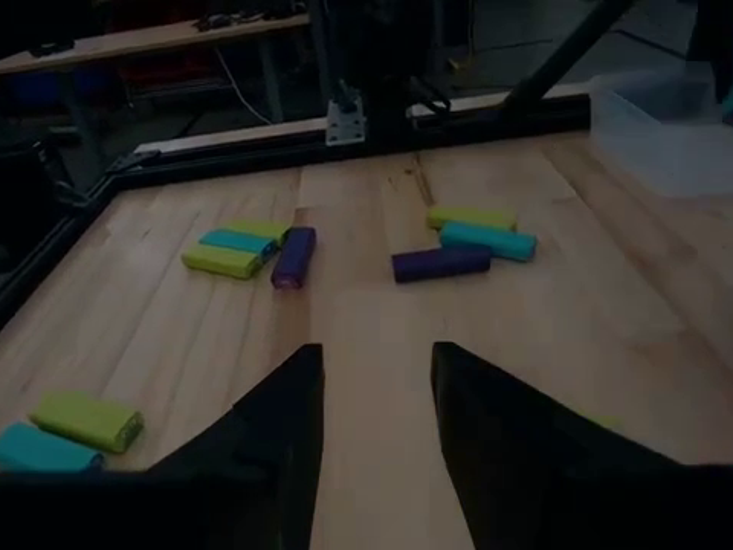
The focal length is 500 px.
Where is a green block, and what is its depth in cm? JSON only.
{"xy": [98, 422], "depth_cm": 30.3}
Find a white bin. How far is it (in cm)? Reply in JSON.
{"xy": [689, 155], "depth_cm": 41.5}
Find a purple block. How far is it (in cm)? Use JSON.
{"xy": [289, 274], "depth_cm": 40.8}
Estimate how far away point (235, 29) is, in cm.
243.6
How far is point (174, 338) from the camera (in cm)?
38.2
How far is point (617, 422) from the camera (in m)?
0.27
